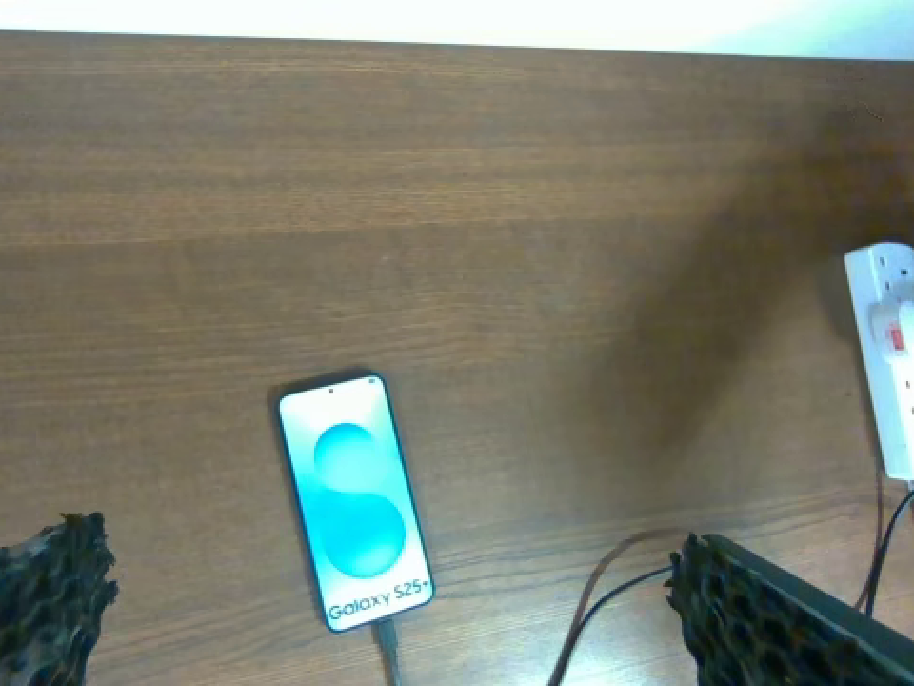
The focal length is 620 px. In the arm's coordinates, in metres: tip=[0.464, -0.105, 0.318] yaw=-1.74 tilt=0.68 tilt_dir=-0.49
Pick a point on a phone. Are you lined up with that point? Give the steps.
Phone: pixel (336, 416)
Where the gripper would land if lowered straight down: (276, 484)
Offset right in the picture: about 0.037 m
Offset up in the picture: about 0.045 m
Picture right, in the arm's axes = (cos(yaw), sin(yaw)) = (cos(-1.74), sin(-1.74)) = (-0.168, -0.986)
Picture up, in the arm's axes = (-sin(yaw), cos(yaw)) = (0.986, -0.168)
Move = offset right * picture right + offset up * picture up = 0.037 * (-0.168, -0.986) + 0.045 * (0.986, -0.168) = (0.038, -0.044) m
Goal = tip + move = (0.464, -0.105) + (0.038, -0.044) = (0.502, -0.149) m
Distance to move = sqrt(0.038^2 + (-0.044)^2) = 0.058 m
Lined up (within 0.02 m)? 0.058 >= 0.02, so no
